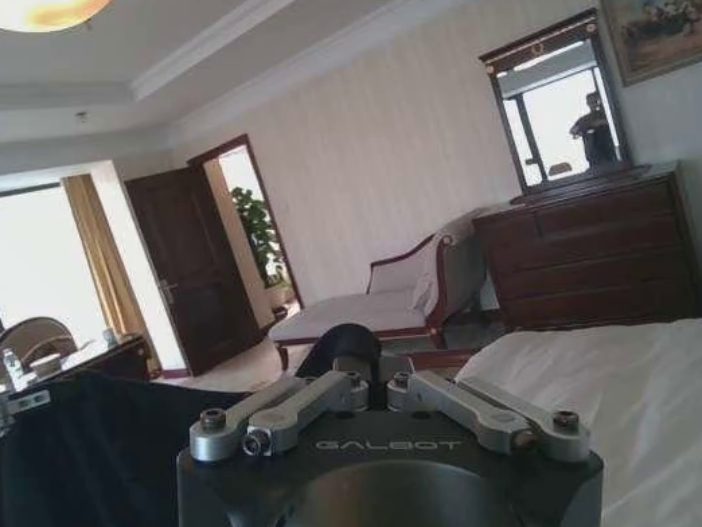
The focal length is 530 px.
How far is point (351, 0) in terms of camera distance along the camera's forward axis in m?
3.304

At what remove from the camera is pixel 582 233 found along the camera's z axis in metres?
3.032

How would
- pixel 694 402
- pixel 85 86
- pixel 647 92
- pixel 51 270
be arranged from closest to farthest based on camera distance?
pixel 694 402 < pixel 647 92 < pixel 85 86 < pixel 51 270

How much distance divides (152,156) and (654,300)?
4.414 m

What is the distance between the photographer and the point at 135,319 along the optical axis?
5203mm

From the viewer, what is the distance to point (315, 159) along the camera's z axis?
4454 mm

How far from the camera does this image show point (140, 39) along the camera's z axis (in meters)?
3.169

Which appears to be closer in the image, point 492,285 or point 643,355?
point 643,355

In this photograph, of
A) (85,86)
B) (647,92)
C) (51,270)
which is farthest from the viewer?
(51,270)

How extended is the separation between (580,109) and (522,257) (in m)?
0.989

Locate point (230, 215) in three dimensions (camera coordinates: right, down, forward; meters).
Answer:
(-1.274, -0.507, 5.551)

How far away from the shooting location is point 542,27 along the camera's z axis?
3.232 meters

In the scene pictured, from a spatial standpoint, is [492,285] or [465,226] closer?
[465,226]

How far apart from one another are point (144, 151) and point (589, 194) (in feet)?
13.130

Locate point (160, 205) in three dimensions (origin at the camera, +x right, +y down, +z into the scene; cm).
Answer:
(-181.4, -55.9, 497.7)

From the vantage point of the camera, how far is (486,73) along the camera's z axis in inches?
137.85

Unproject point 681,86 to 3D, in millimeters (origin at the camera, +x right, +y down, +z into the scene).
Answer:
(1873, -1005, 2953)

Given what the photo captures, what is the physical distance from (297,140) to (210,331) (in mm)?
2058

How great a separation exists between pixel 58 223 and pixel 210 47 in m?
2.648

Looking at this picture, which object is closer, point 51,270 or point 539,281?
point 539,281

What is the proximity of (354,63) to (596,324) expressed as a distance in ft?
8.288

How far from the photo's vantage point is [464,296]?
354.2 cm

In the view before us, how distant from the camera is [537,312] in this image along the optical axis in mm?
3311
